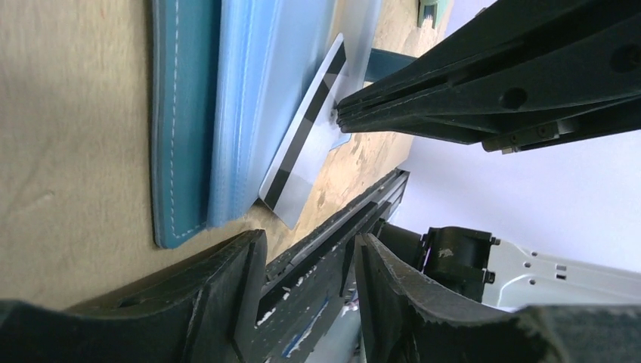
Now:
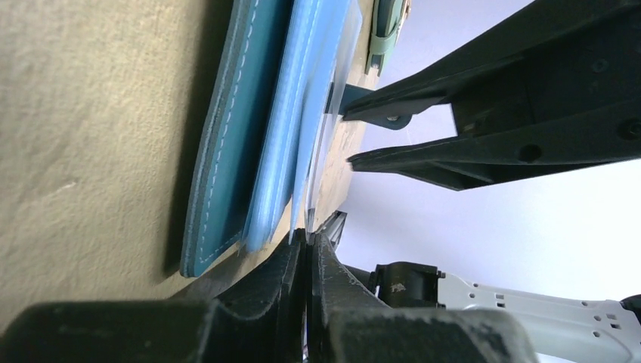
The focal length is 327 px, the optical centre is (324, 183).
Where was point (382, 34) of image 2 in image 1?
out of view
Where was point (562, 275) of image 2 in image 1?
out of view
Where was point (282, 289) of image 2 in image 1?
on the gripper
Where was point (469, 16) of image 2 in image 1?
out of view
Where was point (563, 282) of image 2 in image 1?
out of view
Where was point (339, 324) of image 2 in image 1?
on the gripper
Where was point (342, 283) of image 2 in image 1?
on the gripper
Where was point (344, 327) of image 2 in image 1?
on the gripper
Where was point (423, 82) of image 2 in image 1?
moved
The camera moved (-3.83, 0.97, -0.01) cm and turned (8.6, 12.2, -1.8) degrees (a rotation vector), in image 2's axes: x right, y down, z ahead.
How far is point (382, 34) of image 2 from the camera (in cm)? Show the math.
In image 1: out of view, so can't triangulate
Depth by eye ≈ 31.4 cm
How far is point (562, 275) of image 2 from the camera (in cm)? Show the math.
In image 1: out of view, so can't triangulate
Depth by eye ≈ 62.6 cm
